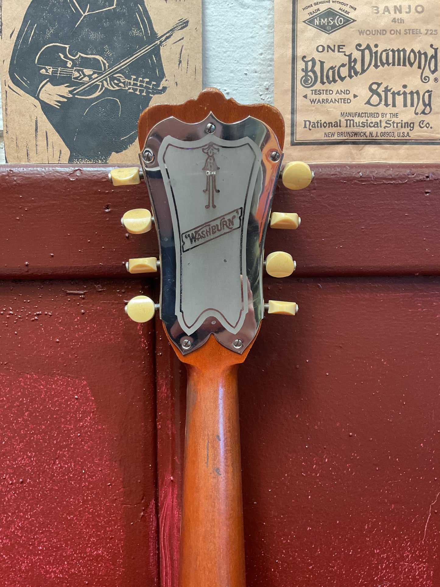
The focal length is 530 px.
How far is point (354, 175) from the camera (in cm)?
32.1
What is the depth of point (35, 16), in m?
0.353
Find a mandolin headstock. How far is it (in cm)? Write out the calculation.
Position in the image: (212, 217)
Edge pixels: (202, 344), (212, 91)
Apparent size = √((212 − 202)² + (344 − 91)²) = 253 px
Actual size ≈ 13.3 cm
Distance = focal length × actual size ÷ apparent size = 530 × 13.3 ÷ 253 = 27.9 cm
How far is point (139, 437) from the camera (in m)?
0.326
